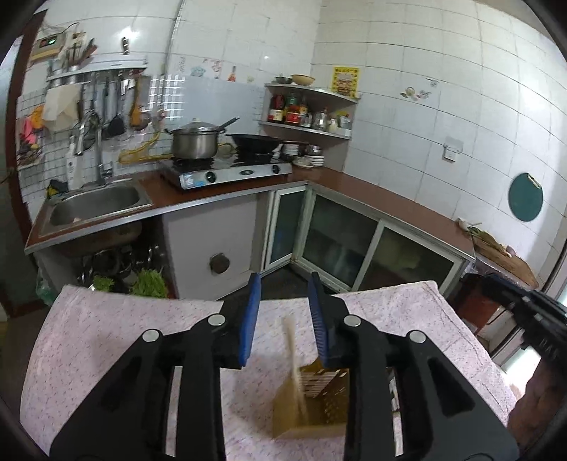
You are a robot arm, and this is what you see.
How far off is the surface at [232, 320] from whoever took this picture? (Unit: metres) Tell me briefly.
It's roughly 0.08 m from the lens.
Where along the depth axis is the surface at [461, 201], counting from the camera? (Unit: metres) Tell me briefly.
1.20 m, roughly.
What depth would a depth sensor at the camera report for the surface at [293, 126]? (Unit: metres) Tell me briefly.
Maybe 1.53 m.
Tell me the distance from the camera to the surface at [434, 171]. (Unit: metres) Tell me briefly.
The surface at [434, 171] sits about 1.30 m away.
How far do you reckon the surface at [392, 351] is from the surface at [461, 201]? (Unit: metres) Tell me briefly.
Estimated: 1.71 m.
